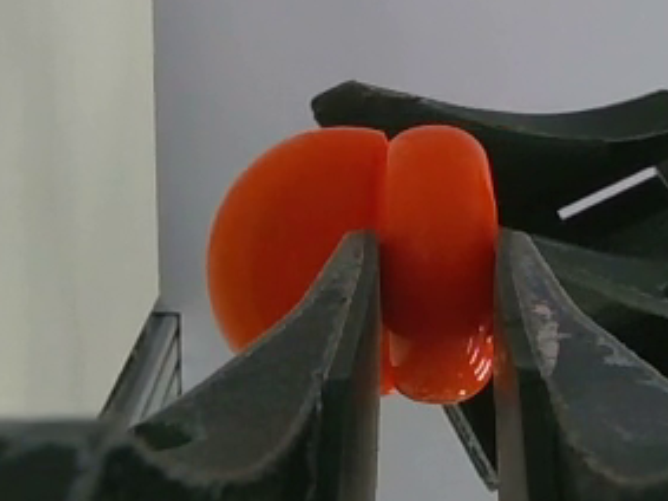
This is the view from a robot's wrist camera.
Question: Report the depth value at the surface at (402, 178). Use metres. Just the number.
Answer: 0.149

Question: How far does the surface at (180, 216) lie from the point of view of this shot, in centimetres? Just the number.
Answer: 79.0

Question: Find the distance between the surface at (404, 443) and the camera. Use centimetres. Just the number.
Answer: 83.2

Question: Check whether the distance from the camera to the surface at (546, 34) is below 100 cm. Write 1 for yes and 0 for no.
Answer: 1

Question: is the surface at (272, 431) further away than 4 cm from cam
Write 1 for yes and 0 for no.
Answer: 1

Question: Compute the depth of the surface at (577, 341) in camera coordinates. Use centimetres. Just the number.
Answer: 9.6

